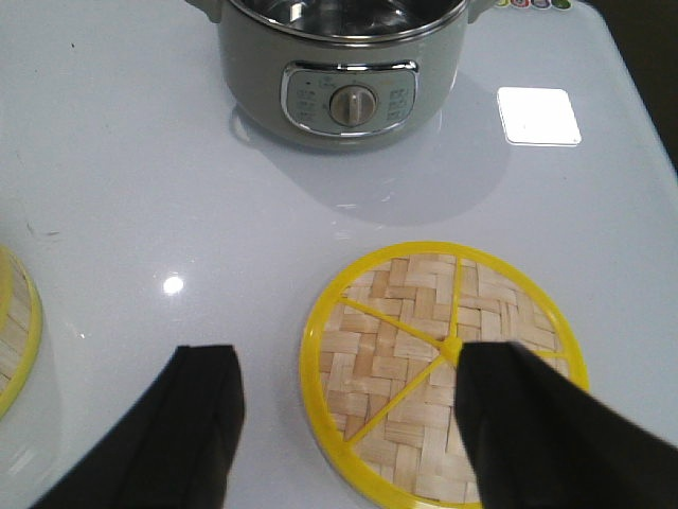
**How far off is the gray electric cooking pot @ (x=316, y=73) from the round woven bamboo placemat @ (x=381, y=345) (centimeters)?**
22.8

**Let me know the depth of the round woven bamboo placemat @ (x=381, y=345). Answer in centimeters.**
39.5

